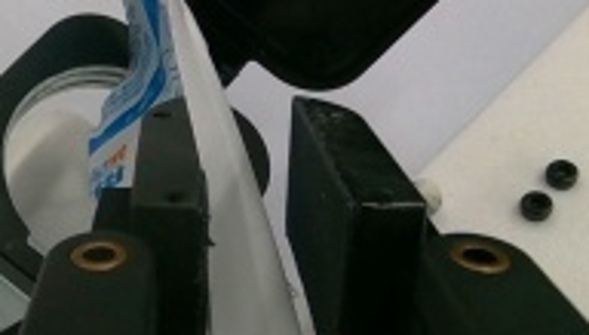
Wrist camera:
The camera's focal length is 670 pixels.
Question: Camera distance of point <102, 32>? Answer in meters. No need to be exact.
Answer: I'd say 0.18 metres.

Question: Camera distance of point <62, 164>? Answer in meters. No need to be exact.
Answer: I'd say 0.23 metres.

Question: Camera distance of point <360, 164>? Answer in meters. No need to be exact.
Answer: I'd say 0.09 metres.

Question: Camera distance of point <360, 284>? Answer in meters. No need to be exact.
Answer: I'd say 0.08 metres.

